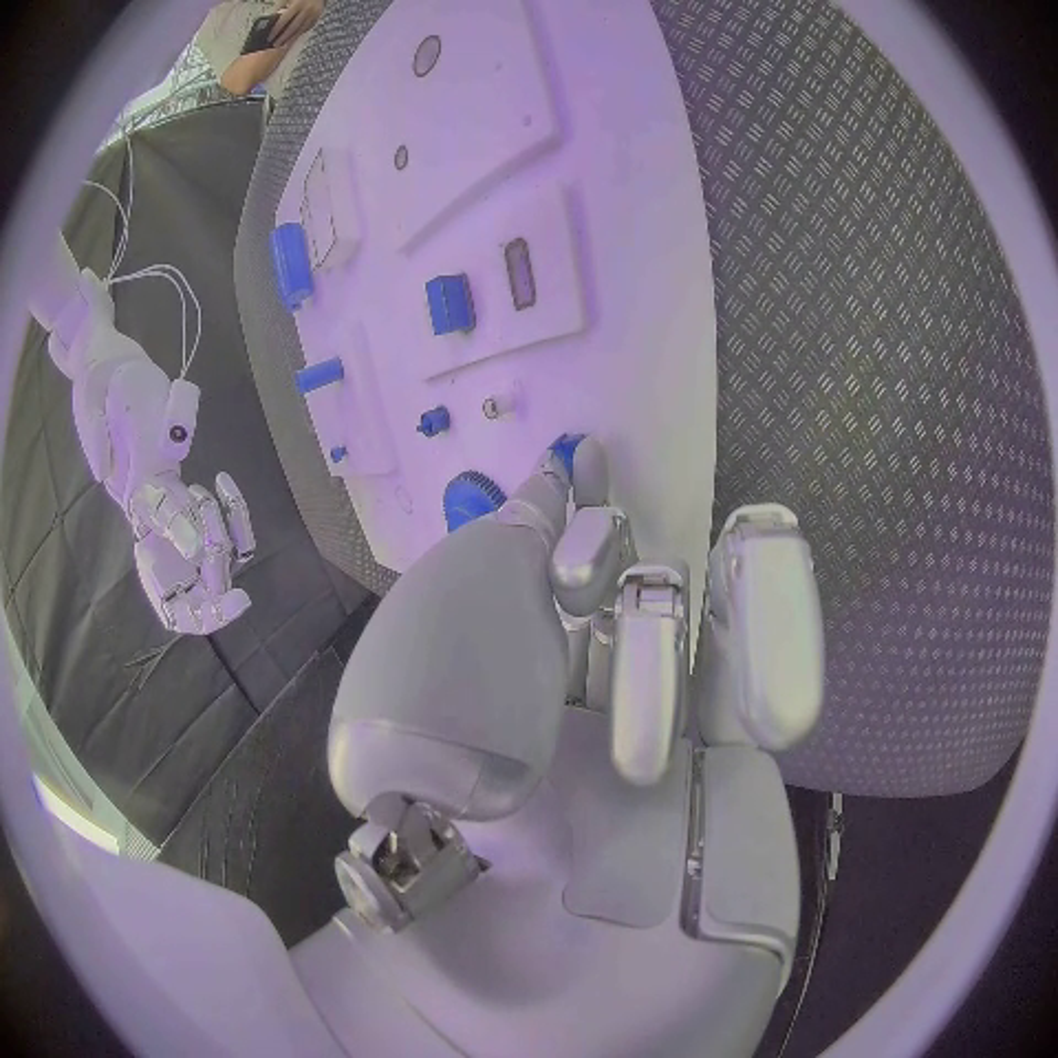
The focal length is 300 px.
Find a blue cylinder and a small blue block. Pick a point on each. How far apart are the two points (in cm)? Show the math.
Blue cylinder: at (329, 373), depth ~ 19.2 cm
Small blue block: at (450, 298), depth ~ 11.9 cm
Gap in the image plane ~ 12.5 cm
Depth gap = 19.2 - 11.9 = 7.3 cm
Straight-line distance = sqrt(gap in the image plane**2 + depth gap**2) = sqrt(12.5**2 + 7.3**2) = 14.5 cm
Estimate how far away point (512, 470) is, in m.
0.173
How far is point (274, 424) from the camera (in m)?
0.417
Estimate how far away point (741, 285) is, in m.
0.080
